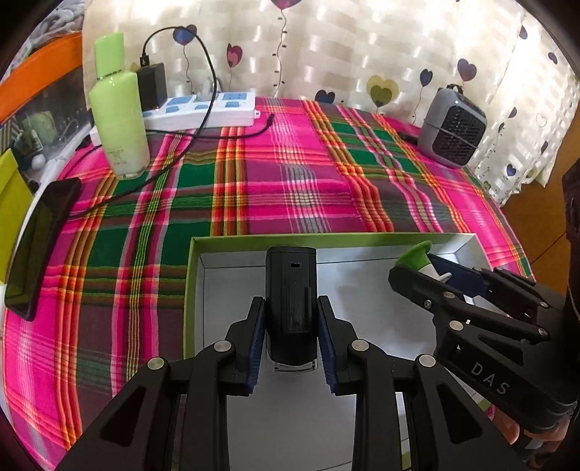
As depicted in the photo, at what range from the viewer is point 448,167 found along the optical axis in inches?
12.09

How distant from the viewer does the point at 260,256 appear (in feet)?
0.450

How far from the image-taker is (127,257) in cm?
13.7

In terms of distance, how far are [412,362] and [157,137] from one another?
0.322 metres

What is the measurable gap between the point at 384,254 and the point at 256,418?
0.472ft

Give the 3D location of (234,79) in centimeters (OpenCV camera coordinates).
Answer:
(-9.9, -29.7, 30.8)

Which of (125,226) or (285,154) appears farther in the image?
(285,154)

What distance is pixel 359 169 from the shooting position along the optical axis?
234mm

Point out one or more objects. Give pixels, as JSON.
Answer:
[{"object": "black phone", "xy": [37, 247]}, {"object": "green bottle", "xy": [120, 108]}]

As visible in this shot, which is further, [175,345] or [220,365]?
[175,345]

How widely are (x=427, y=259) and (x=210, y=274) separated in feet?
0.484

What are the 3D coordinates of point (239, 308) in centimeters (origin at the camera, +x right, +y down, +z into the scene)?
(-3.1, 3.9, 13.2)

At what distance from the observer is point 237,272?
144 mm

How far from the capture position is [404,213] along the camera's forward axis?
0.682 ft

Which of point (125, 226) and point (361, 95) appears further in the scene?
point (361, 95)

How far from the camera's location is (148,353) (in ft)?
0.349

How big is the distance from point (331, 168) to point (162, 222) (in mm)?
174

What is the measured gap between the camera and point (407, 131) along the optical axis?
0.351 meters
